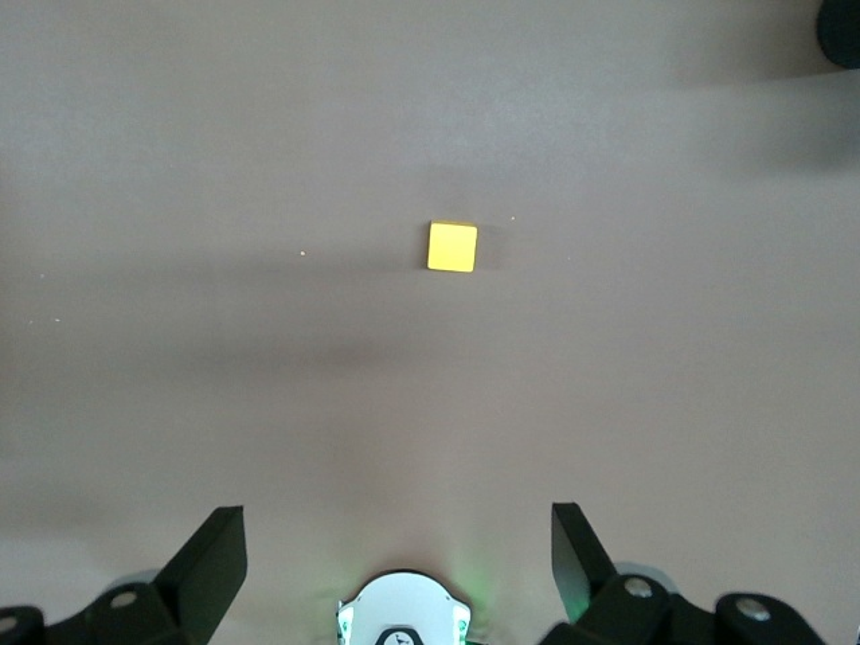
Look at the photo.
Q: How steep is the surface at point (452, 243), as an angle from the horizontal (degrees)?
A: 2°.
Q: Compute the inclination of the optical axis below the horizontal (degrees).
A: 74°.
